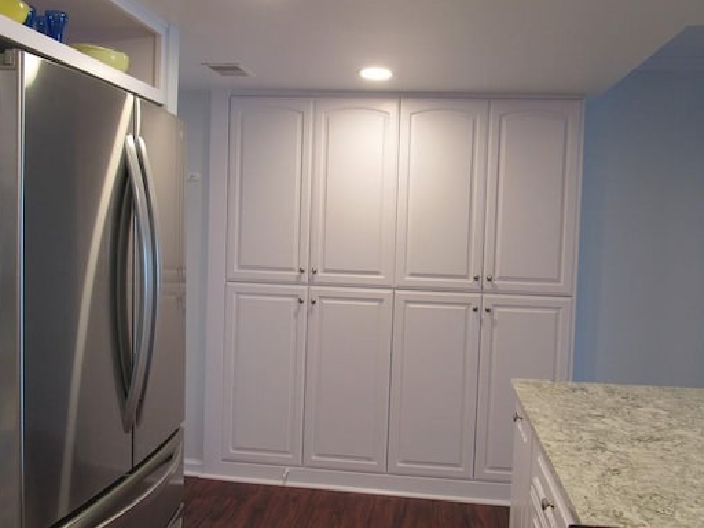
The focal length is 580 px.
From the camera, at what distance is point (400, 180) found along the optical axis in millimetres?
2992

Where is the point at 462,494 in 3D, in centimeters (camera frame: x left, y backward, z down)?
(-59, -307, 122)

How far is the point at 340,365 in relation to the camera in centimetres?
309

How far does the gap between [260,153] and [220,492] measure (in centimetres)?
180

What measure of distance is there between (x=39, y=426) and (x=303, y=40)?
60.0 inches

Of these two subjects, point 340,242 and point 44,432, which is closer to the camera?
point 44,432

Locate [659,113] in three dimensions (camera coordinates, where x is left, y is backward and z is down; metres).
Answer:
(-1.68, -3.10, -0.82)

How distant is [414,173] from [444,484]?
166cm

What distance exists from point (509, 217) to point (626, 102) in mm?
962

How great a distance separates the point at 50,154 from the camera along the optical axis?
125 cm

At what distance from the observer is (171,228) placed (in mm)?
1790

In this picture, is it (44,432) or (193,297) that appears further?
(193,297)

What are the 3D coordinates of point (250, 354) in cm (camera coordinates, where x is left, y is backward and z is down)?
(55, -315, 49)

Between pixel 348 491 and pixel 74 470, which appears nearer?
pixel 74 470

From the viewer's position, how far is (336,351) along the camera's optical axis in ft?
10.1

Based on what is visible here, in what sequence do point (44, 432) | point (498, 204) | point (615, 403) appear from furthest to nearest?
1. point (498, 204)
2. point (615, 403)
3. point (44, 432)

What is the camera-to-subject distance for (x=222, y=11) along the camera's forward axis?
5.94 feet

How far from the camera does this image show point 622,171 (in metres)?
3.13

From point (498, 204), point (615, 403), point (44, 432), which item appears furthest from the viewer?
point (498, 204)

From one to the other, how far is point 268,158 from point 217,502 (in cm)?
179

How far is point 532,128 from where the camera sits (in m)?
2.91

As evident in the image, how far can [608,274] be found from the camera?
10.4ft

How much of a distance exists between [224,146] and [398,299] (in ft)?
4.03
